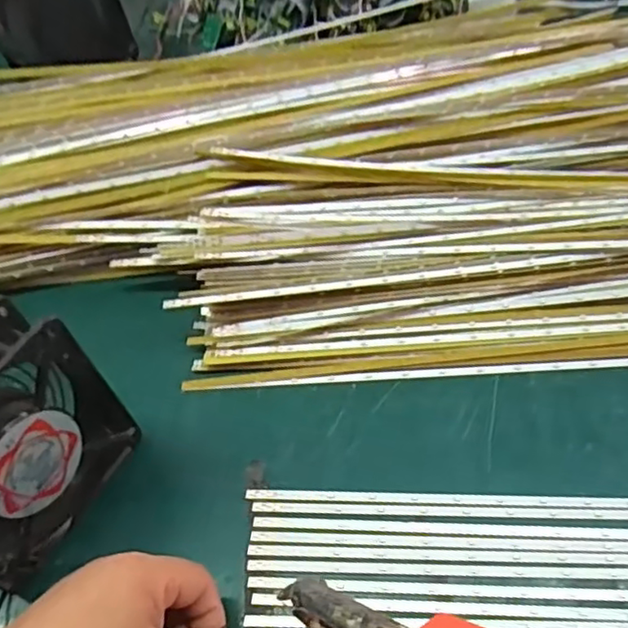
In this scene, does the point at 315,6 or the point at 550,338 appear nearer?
the point at 550,338

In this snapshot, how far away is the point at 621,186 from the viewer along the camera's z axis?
1.570 ft

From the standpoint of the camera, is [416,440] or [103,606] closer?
[103,606]

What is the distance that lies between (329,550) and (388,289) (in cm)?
18.7

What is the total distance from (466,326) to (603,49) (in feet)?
0.968

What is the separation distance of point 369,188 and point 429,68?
135 millimetres

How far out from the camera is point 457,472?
36.5 centimetres

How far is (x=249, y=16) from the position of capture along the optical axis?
2.349 ft

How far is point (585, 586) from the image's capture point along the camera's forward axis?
0.307 meters

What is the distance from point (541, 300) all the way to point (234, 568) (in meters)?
0.267

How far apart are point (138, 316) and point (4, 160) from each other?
179mm

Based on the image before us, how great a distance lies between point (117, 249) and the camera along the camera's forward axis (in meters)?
0.505

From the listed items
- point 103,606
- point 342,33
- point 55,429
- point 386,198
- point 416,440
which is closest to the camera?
point 103,606

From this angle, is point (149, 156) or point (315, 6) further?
point (315, 6)

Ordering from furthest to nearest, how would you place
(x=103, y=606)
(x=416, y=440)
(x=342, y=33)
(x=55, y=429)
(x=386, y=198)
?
(x=342, y=33), (x=386, y=198), (x=416, y=440), (x=55, y=429), (x=103, y=606)

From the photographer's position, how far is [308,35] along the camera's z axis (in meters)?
0.693

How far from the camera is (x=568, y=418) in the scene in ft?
1.246

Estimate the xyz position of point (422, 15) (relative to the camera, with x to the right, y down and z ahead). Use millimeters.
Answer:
(117, -302, 700)

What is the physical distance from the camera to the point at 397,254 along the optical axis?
0.451 m

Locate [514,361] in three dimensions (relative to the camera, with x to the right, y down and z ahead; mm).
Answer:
(136, 33, 410)

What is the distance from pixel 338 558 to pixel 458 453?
9.9cm

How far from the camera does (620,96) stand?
513 mm

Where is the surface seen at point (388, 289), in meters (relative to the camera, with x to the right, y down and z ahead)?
(0.054, -0.014, 0.443)
